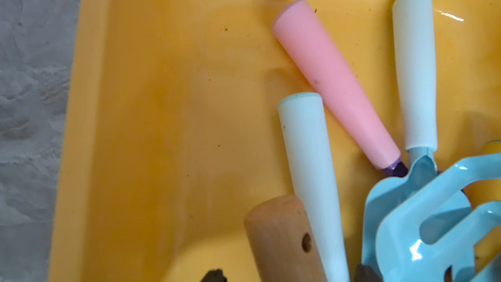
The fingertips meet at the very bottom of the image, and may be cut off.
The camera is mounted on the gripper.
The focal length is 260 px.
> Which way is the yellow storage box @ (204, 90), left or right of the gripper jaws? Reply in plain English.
My answer: left.
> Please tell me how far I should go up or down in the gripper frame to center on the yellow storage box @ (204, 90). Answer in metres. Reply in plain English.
Move the gripper 0.041 metres up.
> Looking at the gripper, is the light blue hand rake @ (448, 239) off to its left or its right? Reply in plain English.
My answer: right.
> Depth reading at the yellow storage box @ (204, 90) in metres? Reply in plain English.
0.141 metres from the camera.
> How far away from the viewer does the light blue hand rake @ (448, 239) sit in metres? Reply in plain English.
About 0.133 metres.
